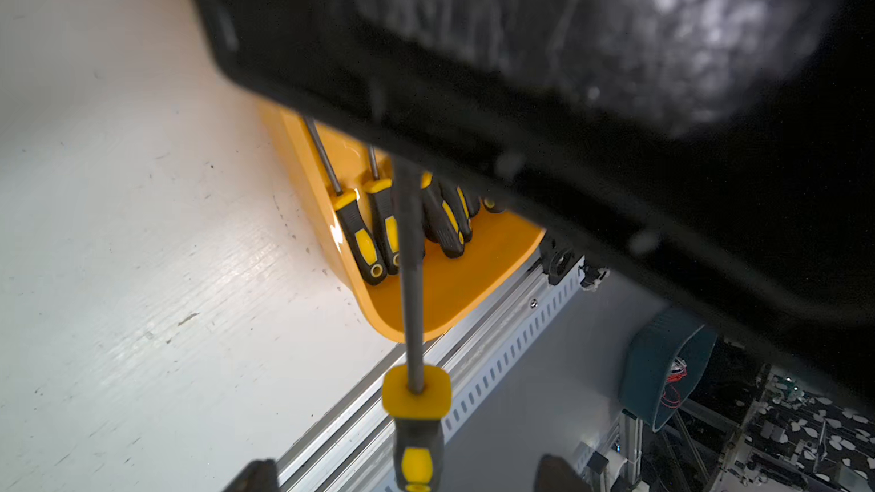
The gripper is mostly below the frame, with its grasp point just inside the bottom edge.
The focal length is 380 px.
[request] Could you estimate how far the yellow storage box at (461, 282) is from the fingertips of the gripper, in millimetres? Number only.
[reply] 155
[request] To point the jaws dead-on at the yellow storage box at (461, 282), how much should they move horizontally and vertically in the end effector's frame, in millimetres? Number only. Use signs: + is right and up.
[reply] 31, -34
